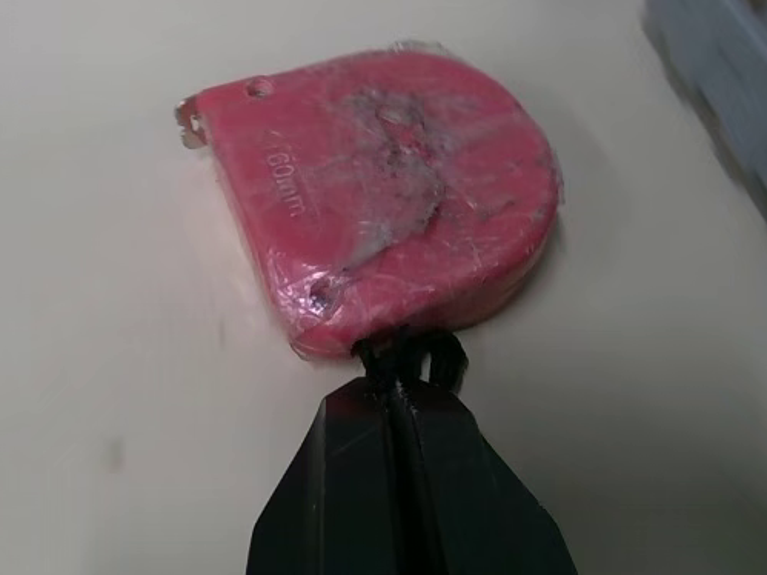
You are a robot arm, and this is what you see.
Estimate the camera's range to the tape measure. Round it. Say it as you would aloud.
Ten centimetres.
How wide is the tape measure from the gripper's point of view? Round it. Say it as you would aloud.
Five centimetres.
